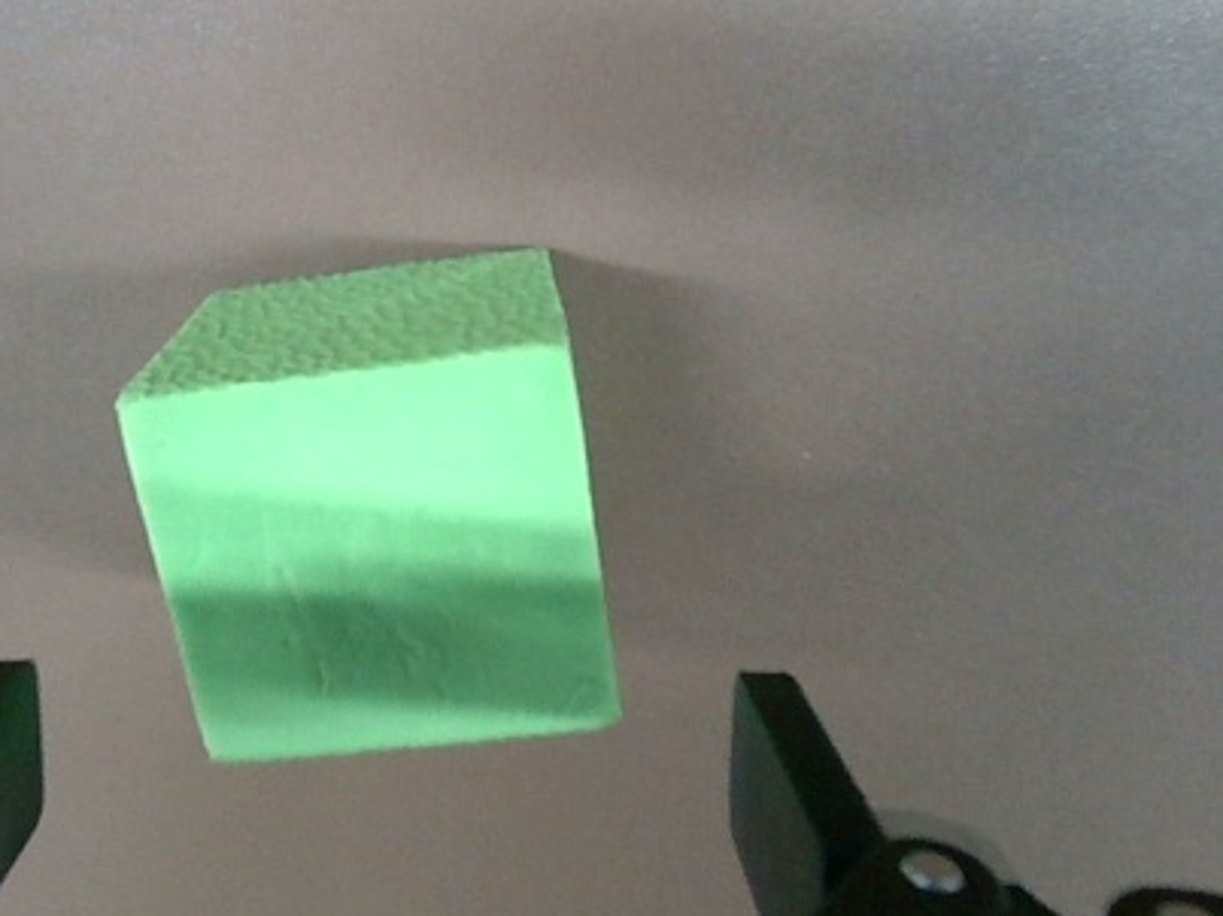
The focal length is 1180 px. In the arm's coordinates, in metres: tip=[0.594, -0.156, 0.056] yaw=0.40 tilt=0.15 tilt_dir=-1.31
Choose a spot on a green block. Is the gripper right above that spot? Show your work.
Green block: pixel (353, 441)
Where the gripper would land: (390, 713)
Offset right in the image ≈ -0.003 m
Offset up in the image ≈ 0.041 m
Image right, in the arm's axes = (cos(yaw), sin(yaw)) = (cos(0.40), sin(0.40)) = (0.921, 0.389)
Image up, in the arm's axes = (-sin(yaw), cos(yaw)) = (-0.389, 0.921)
Move = offset right · image right + offset up · image up = -0.003 · (0.921, 0.389) + 0.041 · (-0.389, 0.921) = (-0.019, 0.037) m
New position = tip + move = (0.594, -0.156) + (-0.019, 0.037) = (0.575, -0.119) m
Distance to move = √((-0.019)² + 0.037²) = 0.042 m
Lined up (within 0.02 m)? 0.042 ≥ 0.02, so no
